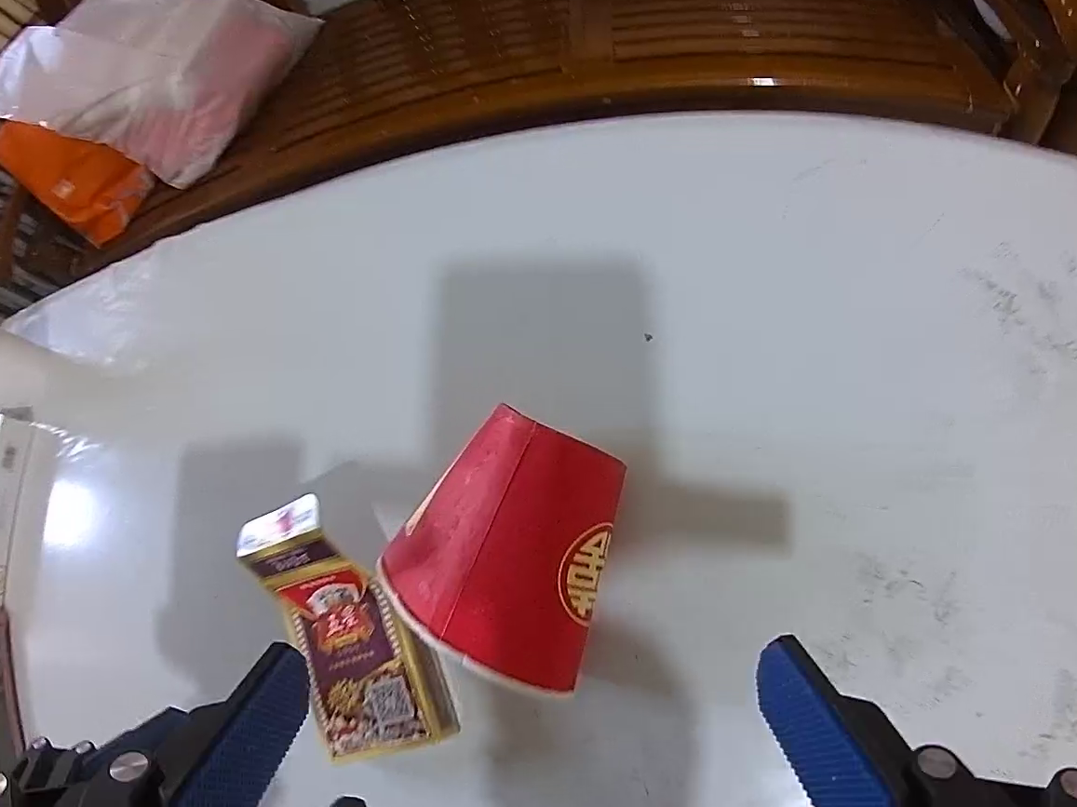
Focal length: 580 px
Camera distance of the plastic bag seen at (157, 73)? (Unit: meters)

0.52 meters or so.

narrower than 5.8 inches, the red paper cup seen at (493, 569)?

yes

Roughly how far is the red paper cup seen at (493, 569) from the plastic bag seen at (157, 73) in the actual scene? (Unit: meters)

About 0.89 meters apart.

